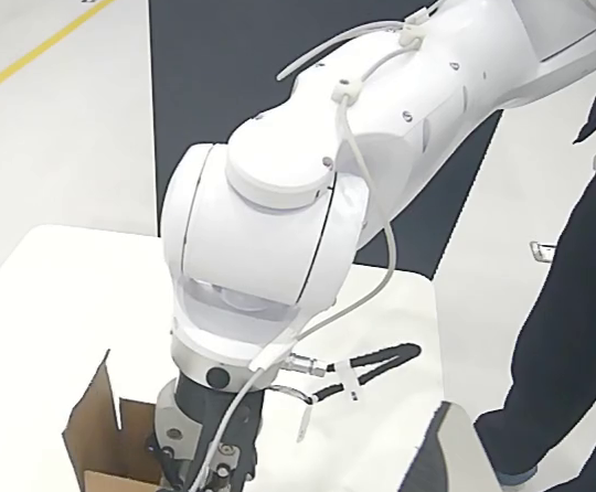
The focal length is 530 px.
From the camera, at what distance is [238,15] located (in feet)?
3.875

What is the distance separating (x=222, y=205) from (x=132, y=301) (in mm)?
443

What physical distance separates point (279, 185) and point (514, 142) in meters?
2.915

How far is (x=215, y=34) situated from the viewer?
1201 mm

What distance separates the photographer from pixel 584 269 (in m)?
0.914

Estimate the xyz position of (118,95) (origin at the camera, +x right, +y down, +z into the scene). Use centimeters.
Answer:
(-97.3, -83.5, 300.7)

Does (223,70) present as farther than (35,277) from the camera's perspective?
Yes

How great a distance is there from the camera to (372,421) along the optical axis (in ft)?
1.864

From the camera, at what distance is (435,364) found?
65.3cm

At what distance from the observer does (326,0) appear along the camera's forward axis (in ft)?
3.811

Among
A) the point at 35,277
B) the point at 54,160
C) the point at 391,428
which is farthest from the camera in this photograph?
the point at 54,160

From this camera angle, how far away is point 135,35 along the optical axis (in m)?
3.869

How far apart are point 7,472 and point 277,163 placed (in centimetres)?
40.7

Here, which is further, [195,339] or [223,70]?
[223,70]

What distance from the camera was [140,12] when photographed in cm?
437.6

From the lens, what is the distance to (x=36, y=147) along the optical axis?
2.459 m

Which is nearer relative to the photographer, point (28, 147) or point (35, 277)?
point (35, 277)

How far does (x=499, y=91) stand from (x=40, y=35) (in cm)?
417.3

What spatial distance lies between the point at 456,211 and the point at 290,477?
0.988m

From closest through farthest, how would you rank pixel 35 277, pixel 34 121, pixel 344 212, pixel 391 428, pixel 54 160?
1. pixel 344 212
2. pixel 391 428
3. pixel 35 277
4. pixel 54 160
5. pixel 34 121

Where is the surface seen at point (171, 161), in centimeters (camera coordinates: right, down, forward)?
(-30.8, -21.1, 135.0)

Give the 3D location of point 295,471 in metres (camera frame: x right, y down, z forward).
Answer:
(0.003, 0.217, 0.501)

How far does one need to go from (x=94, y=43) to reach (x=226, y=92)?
2925 millimetres
